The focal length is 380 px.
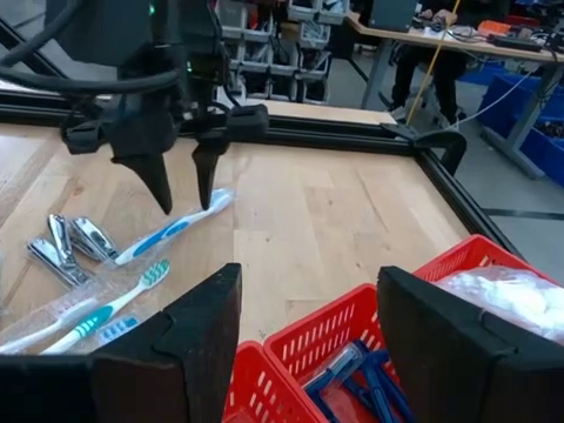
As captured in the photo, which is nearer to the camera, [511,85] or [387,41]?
[387,41]

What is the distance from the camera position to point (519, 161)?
2.612 m

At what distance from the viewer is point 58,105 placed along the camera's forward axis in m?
0.549

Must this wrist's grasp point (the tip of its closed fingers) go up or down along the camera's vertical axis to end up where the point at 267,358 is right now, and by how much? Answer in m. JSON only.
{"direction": "down", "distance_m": 0.071}

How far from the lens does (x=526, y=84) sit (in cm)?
267.6

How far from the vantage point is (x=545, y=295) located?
0.942 feet

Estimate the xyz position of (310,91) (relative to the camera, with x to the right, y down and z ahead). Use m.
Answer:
(0.155, -0.657, 2.101)

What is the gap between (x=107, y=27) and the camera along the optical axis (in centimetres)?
23.4

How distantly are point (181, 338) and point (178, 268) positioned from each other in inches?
12.24

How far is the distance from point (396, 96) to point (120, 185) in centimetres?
268.5

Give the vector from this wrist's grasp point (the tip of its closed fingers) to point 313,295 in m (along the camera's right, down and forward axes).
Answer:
(0.022, 0.060, 0.254)

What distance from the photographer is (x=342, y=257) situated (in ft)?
1.348

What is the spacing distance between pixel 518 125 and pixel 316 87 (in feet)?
4.970

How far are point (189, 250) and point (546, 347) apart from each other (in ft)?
1.142

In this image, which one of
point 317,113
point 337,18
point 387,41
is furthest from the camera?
point 387,41

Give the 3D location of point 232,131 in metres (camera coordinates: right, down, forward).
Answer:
(-0.043, -0.069, 0.327)

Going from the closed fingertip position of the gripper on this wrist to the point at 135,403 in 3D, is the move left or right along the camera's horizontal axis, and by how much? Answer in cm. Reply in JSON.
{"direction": "left", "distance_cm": 2.4}

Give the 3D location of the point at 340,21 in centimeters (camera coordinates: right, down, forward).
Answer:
(27.9, -91.7, 186.0)

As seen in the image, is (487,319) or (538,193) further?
(538,193)

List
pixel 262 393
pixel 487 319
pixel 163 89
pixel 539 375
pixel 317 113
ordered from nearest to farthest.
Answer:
pixel 539 375, pixel 487 319, pixel 262 393, pixel 163 89, pixel 317 113

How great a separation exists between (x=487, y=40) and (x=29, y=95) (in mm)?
2200

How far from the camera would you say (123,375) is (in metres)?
0.040

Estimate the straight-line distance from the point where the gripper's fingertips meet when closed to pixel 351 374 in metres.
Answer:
0.218

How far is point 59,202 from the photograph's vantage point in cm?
40.9

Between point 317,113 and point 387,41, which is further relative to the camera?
point 387,41

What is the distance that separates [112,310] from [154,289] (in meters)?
0.040

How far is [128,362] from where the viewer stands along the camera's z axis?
41 mm
